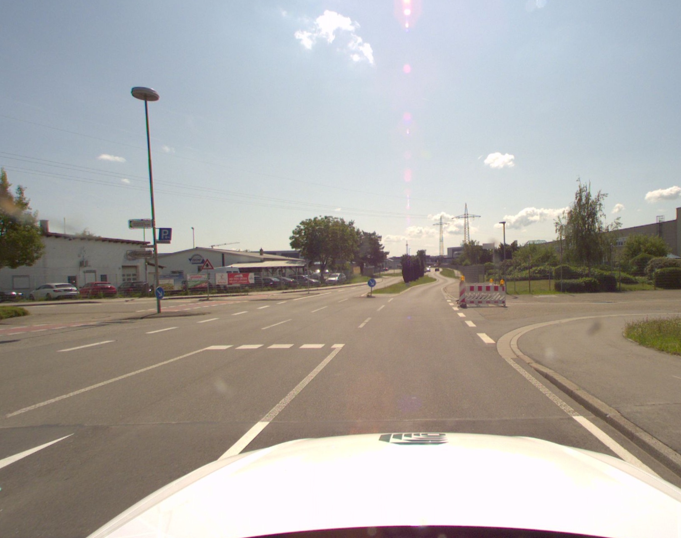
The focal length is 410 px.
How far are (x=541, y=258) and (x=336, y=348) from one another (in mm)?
40348

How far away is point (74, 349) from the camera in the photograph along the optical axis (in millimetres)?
10566

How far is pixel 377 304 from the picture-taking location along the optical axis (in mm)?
21524

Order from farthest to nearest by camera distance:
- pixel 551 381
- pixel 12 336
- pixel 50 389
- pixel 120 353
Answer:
pixel 12 336, pixel 120 353, pixel 50 389, pixel 551 381

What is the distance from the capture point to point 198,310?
2275cm

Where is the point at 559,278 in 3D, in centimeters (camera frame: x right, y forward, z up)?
(1588, 2728, -67)

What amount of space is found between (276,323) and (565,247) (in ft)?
87.5

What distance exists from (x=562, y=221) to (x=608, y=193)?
381 centimetres

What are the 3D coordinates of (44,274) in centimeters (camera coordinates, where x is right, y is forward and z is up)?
(-2573, 4137, -53)

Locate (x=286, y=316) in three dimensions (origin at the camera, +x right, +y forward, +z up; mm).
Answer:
(-2067, 17354, -1926)

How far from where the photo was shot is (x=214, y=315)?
62.9 feet

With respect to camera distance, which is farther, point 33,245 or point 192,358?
point 33,245

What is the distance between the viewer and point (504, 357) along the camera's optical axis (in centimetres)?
722

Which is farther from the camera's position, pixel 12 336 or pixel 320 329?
pixel 12 336

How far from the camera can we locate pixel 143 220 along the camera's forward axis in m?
20.9

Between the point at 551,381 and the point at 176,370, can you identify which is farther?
the point at 176,370

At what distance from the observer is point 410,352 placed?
817cm

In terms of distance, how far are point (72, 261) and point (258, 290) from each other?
17762mm

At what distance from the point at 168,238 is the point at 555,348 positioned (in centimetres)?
1830

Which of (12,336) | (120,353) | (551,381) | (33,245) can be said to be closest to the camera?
(551,381)

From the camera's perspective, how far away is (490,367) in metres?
6.53

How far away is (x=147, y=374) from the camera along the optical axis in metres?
7.22

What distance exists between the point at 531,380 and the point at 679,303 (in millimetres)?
16861
